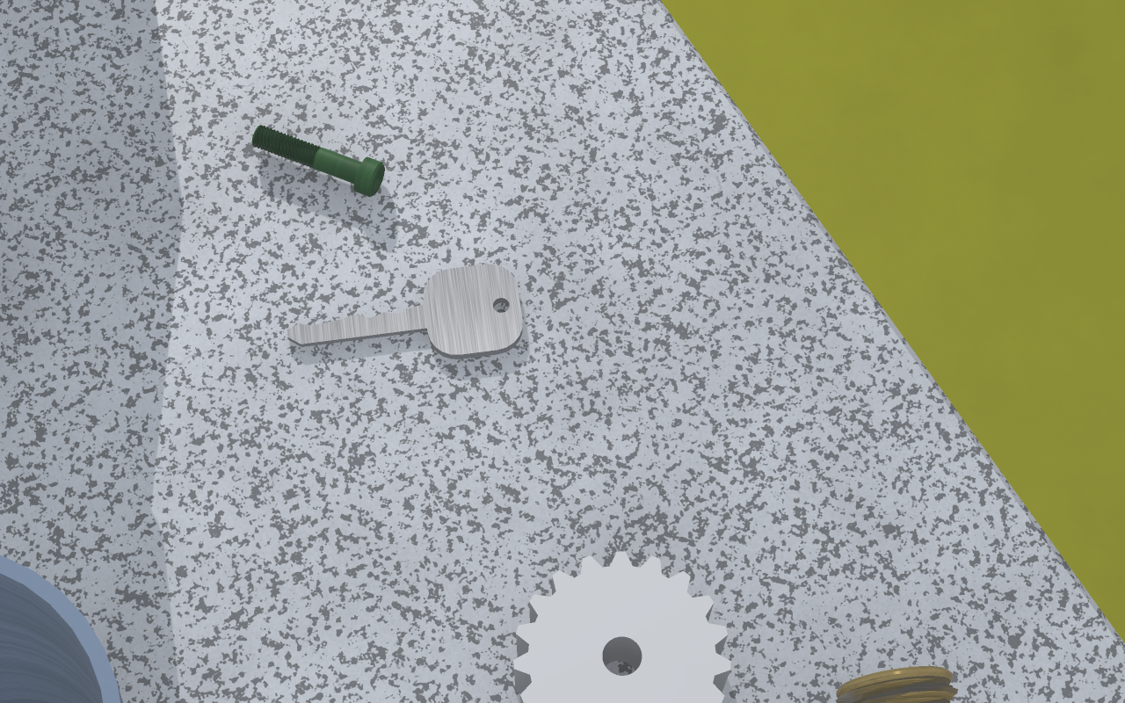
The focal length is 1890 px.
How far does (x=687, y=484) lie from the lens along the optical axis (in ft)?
1.466

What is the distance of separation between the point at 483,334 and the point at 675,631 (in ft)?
0.301

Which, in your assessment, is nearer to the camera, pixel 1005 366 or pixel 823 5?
pixel 1005 366

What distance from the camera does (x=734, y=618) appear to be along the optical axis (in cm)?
43.4

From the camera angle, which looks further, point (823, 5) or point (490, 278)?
point (823, 5)

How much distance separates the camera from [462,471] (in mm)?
448

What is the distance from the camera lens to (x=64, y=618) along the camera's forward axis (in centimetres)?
34.0

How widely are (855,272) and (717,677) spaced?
0.116 m

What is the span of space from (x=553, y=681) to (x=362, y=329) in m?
0.104

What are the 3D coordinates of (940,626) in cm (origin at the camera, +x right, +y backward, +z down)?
(8.7, -43.4, 6.3)

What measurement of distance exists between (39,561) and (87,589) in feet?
0.044

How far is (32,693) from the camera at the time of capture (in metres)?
0.403

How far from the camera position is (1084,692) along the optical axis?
428 mm

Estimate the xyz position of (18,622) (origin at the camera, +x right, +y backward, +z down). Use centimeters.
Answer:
(-10.5, -36.5, 5.2)

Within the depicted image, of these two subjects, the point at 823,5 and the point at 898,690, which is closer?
the point at 898,690

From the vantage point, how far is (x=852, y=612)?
0.435 metres

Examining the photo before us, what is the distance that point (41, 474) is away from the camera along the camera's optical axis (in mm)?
447
